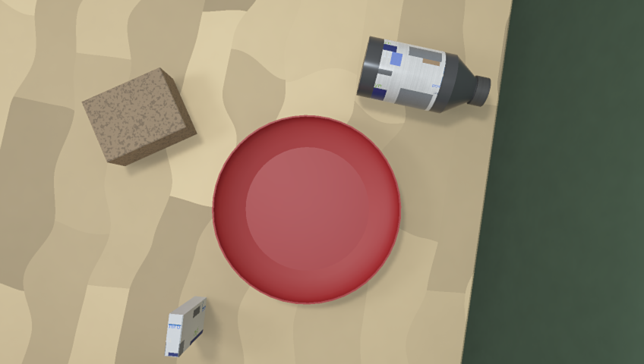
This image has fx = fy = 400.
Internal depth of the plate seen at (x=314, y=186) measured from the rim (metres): 0.023
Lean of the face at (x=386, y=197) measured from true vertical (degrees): 56
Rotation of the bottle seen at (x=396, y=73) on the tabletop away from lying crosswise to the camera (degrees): 13
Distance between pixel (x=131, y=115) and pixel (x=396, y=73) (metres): 0.269
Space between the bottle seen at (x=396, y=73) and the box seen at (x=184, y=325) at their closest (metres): 0.268
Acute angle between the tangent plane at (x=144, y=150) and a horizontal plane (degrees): 90
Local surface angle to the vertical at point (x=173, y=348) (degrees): 90
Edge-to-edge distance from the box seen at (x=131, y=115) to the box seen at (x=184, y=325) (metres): 0.161
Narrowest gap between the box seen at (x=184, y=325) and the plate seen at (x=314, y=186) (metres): 0.048
